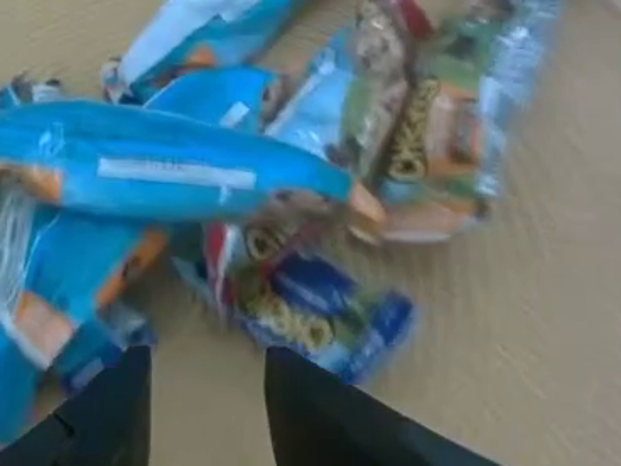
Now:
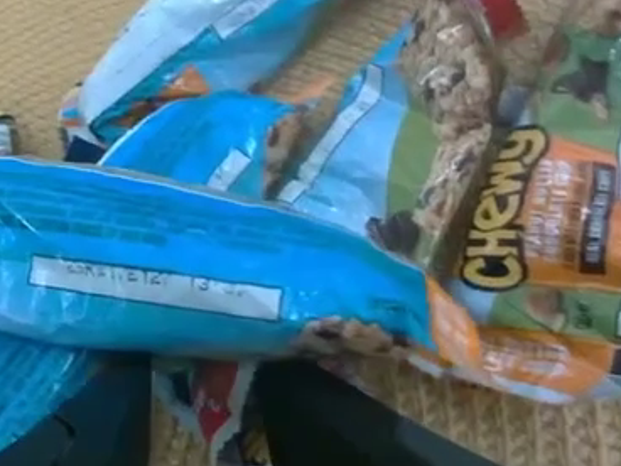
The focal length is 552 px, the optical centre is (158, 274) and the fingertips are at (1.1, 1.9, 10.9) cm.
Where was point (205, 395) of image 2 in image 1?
[212, 262]
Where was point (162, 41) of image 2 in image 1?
[183, 25]
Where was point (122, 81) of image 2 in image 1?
[153, 54]
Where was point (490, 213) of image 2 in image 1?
[405, 133]
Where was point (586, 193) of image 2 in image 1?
[460, 116]
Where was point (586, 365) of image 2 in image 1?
[458, 215]
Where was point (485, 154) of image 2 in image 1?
[404, 99]
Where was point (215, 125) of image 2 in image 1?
[224, 86]
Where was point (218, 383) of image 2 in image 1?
[217, 246]
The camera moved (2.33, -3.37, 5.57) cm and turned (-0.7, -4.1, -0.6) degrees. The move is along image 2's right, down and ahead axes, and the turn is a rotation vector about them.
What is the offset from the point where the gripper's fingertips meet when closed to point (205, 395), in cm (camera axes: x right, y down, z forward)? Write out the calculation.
Match in image 1: (212, 262)
Lens distortion: small
Without the rotation = (212, 262) rotated by (0.7, 4.1, 0.6) degrees = (252, 256)
Disparity in y = 256 - 395 = -139 px
Pixels from centre = 256 - 274 = -18 px
Depth = (focal length × move down - pixels from centre × move ahead) / disparity = (552 × (-3.37) - (-18) × 5.57) / (-139) = (-1860.24 - (-100.26)) / (-139) = -1759.98 / (-139) = 12.7 cm
Right of the camera = (x - centre x) × depth / focal length = (205 - 158) × 12.7 / 552 = 1.1 cm
Down from the camera = (y - centre y) × depth / focal length = (395 - 274) × 12.7 / 552 = 2.8 cm
Offset = (right, down, depth) - fingertips = (1.1, 2.8, 12.7) - (1.1, 1.9, 10.9) = (0.0, 0.9, 1.8) cm
Between the fingers? maybe
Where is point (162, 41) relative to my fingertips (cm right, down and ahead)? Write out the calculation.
Match in image 1: (183, 25)
Lens distortion: small
Without the rotation = (183, 25) rotated by (0.7, 4.1, 0.6) degrees = (226, 16)
Disparity in x = 226 - 162 = 64 px
Pixels from centre = 226 - 158 = 68 px
Depth = (focal length × move right - pixels from centre × move ahead) / disparity = (552 × 2.33 - 68 × 5.57) / 64 = (1286.16 - 378.76) / 64 = 907.4 / 64 = 14.2 cm
Right of the camera = (x - centre x) × depth / focal length = (162 - 158) × 14.2 / 552 = 0.1 cm
Down from the camera = (y - centre y) × depth / focal length = (41 - 274) × 14.2 / 552 = -6.0 cm
Offset = (right, down, depth) - fingertips = (0.1, -6.0, 14.2) - (1.1, 1.9, 10.9) = (-1.0, -7.9, 3.3) cm
Between the fingers? no
